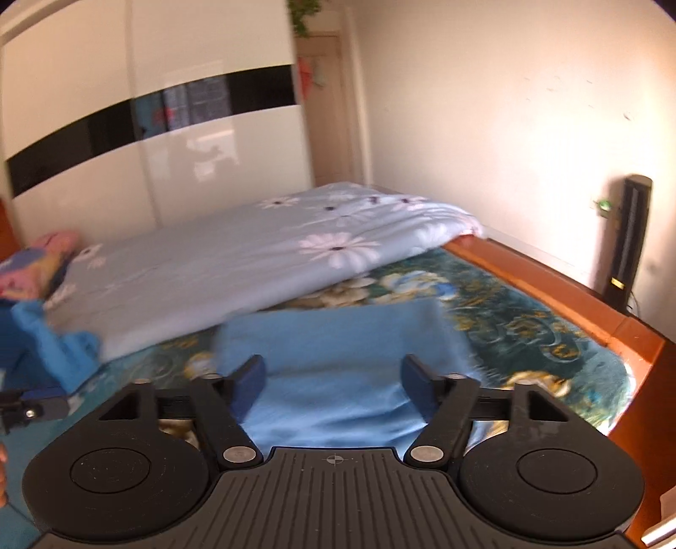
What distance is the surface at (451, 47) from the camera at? 1663 millimetres
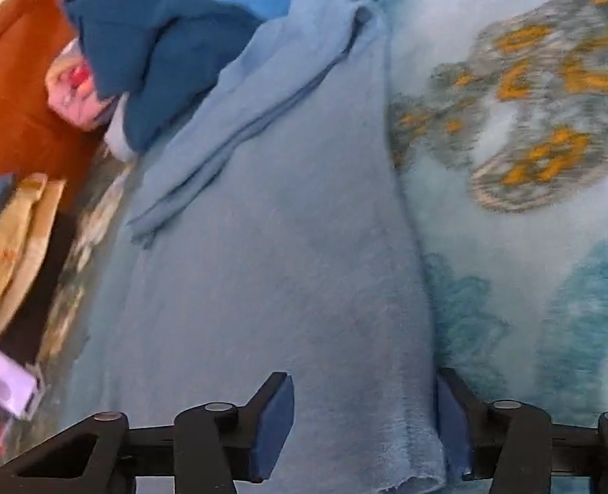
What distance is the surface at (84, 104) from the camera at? 1274 millimetres
